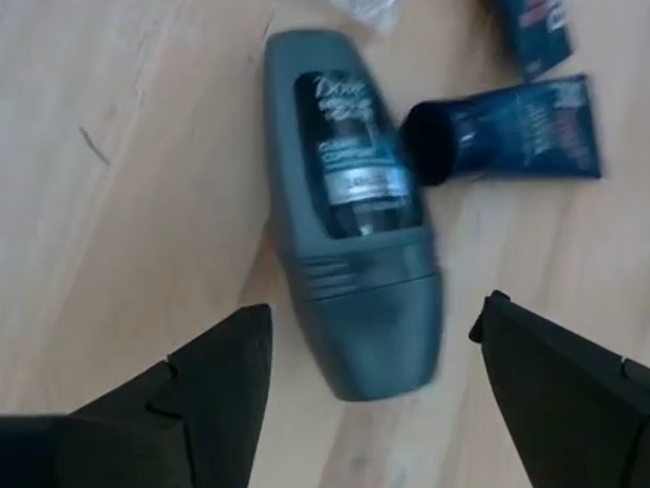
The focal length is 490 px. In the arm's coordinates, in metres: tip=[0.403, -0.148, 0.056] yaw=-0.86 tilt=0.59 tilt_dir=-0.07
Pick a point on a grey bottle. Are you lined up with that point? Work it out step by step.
Grey bottle: at (348, 210)
Where the gripper would land: (353, 310)
Error right in the image ≈ 0.000 m
Error up in the image ≈ 0.024 m
Image right, in the arm's axes = (cos(yaw), sin(yaw)) = (cos(-0.86), sin(-0.86)) = (0.652, -0.758)
Image up, in the arm's axes = (-sin(yaw), cos(yaw)) = (0.758, 0.652)
Move = error right × image right + error up × image up = 0.000 × (0.652, -0.758) + 0.024 × (0.758, 0.652) = (0.018, 0.016) m
New position = tip + move = (0.403, -0.148) + (0.018, 0.016) = (0.421, -0.132) m
Length of the move = √(0.018² + 0.016²) = 0.024 m
Lined up (within 0.02 m)? 0.024 ≥ 0.02, so no
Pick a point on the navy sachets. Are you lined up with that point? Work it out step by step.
Navy sachets: at (512, 127)
Where the gripper would land: (353, 310)
Error right in the image ≈ 0.073 m
Error up in the image ≈ 0.057 m
Image right, in the arm's axes = (cos(yaw), sin(yaw)) = (cos(-0.86), sin(-0.86)) = (0.652, -0.758)
Image up, in the arm's axes = (-sin(yaw), cos(yaw)) = (0.758, 0.652)
Move = error right × image right + error up × image up = 0.073 × (0.652, -0.758) + 0.057 × (0.758, 0.652) = (0.091, -0.018) m
New position = tip + move = (0.403, -0.148) + (0.091, -0.018) = (0.494, -0.166) m
Length of the move = √(0.091² + (-0.018)²) = 0.093 m
Lined up (within 0.02 m)? 0.093 ≥ 0.02, so no
